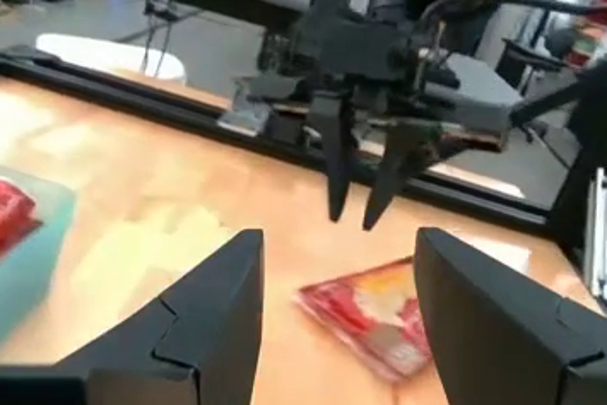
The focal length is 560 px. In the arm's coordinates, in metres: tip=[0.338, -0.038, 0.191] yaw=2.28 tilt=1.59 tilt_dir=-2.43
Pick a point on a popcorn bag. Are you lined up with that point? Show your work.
Popcorn bag: pixel (363, 303)
Where the gripper would land if lowered straight down: below the image
Gap right in the image ≈ 0.100 m
Gap up in the image ≈ 0.281 m
Image right, in the arm's axes = (cos(yaw), sin(yaw)) = (cos(2.28), sin(2.28)) = (-0.651, 0.759)
Image up, in the arm's axes = (-sin(yaw), cos(yaw)) = (-0.759, -0.651)
Move = gap right × image right + gap up × image up = 0.100 × (-0.651, 0.759) + 0.281 × (-0.759, -0.651) = (-0.278, -0.107) m
Goal = tip + move = (0.338, -0.038) + (-0.278, -0.107) = (0.060, -0.145) m
Length of the move = √((-0.278)² + (-0.107)²) = 0.298 m
Lined up (within 0.02 m)? 0.298 ≥ 0.02, so no
